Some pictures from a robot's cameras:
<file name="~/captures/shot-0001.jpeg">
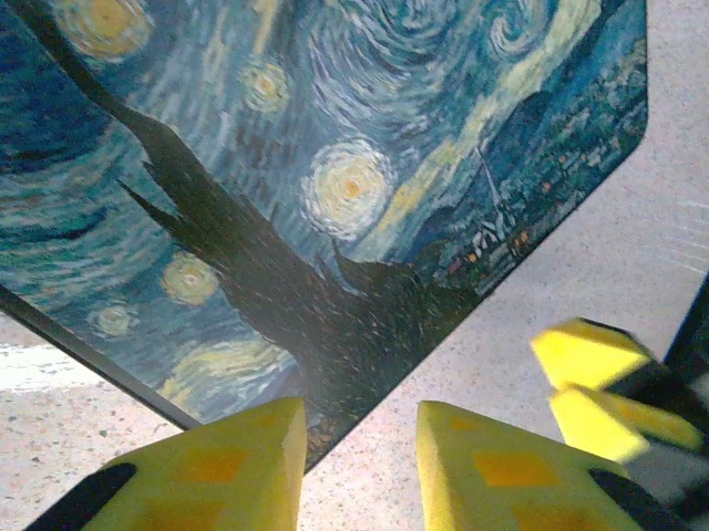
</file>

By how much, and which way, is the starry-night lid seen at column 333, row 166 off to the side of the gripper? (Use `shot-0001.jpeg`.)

Left by 8 millimetres.

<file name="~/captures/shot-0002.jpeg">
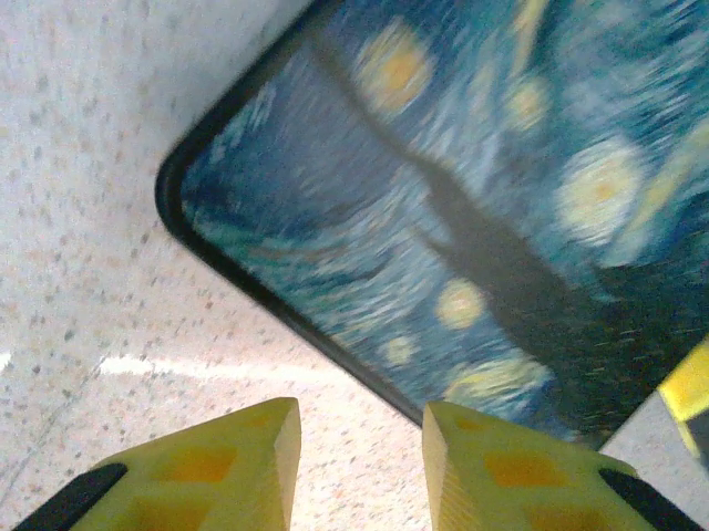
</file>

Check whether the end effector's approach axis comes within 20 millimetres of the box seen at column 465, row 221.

No.

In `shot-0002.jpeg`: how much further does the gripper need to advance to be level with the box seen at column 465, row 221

45 millimetres.

